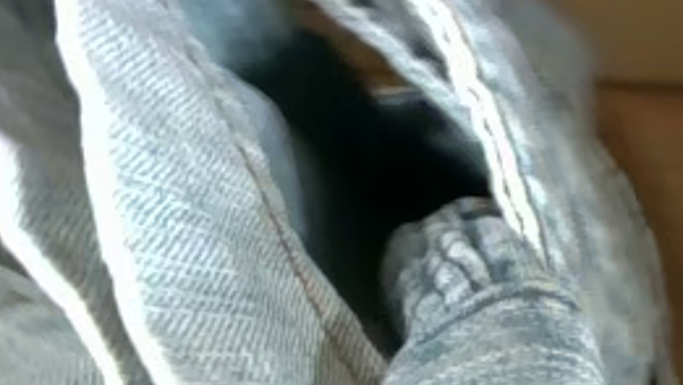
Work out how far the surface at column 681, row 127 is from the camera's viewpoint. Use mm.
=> Roughly 390 millimeters from the viewpoint.
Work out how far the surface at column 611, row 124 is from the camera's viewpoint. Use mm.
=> Roughly 381 millimeters from the viewpoint.
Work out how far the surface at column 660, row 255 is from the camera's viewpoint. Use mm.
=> Roughly 362 millimeters from the viewpoint.
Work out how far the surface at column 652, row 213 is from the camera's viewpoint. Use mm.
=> Roughly 368 millimeters from the viewpoint.
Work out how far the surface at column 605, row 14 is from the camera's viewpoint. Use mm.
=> Roughly 329 millimeters from the viewpoint.
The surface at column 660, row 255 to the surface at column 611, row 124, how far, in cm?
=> That's roughly 6.4 centimeters.
